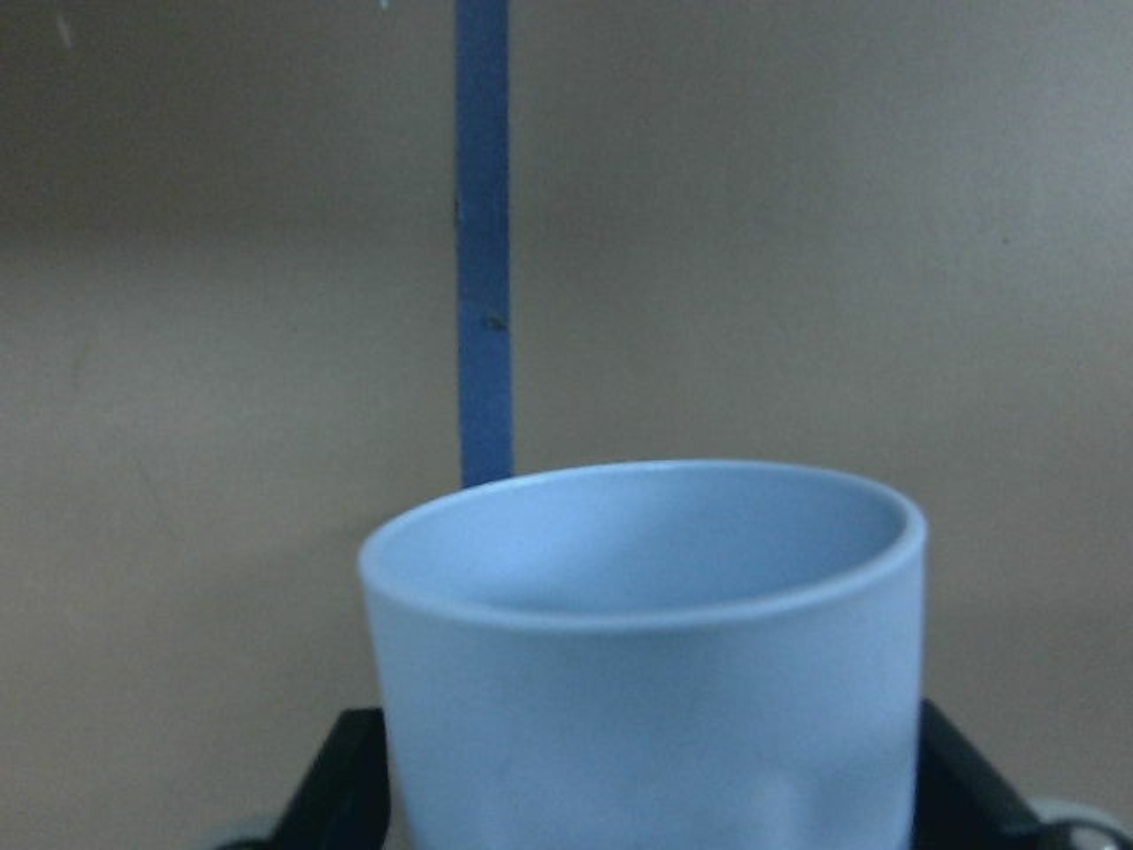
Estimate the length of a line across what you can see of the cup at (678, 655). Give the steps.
True size ≈ 10.0 cm
Endpoints: (377, 655), (919, 655)
Size in pixels = 919 − 377 = 542 px
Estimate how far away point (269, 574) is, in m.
0.156
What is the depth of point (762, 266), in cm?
16.4
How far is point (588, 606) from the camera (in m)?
0.159
